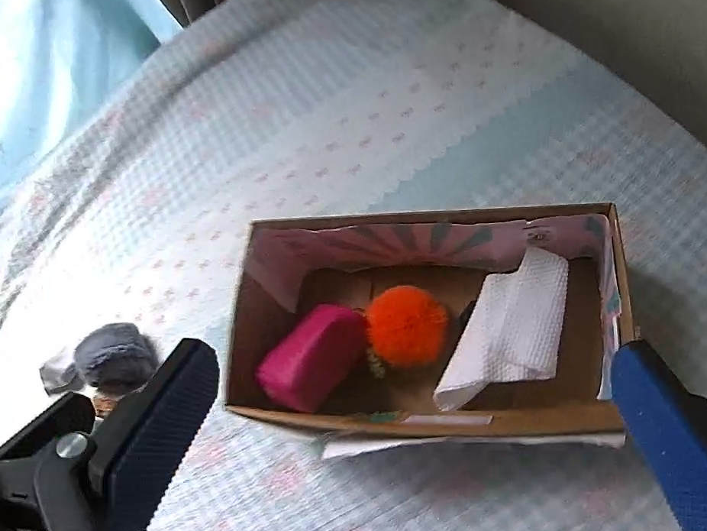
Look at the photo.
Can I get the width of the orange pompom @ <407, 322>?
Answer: Looks like 2.7 inches.
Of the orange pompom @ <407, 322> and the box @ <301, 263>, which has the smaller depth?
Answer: That would be the orange pompom.
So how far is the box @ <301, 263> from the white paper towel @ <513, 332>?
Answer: My estimate is 8.8 inches.
